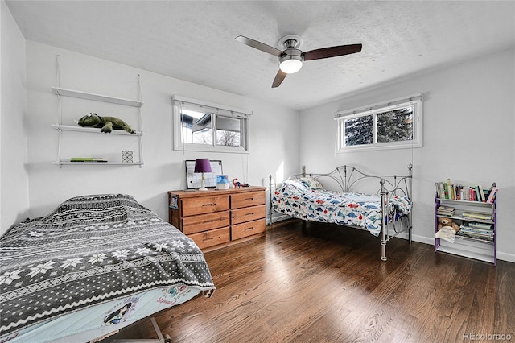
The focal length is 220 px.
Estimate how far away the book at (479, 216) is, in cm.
260.5
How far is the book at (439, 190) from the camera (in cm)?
285.7
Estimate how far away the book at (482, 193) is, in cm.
252.5
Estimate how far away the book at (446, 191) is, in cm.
280.7
